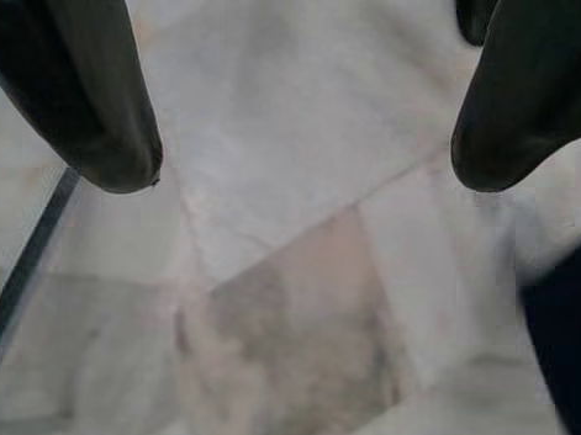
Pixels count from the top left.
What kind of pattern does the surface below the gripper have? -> Mottled, marble-like patches
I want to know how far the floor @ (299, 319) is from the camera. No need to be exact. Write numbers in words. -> sixty-nine centimetres
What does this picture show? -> A blurry view down at a pale stone-like floor with grey and pinkish patches, with dark gripper fingers at the upper left and right and a dark object at the lower right edge.
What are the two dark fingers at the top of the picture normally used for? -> They are used for gripping and picking up objects.
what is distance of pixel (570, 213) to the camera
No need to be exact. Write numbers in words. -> seventy centimetres
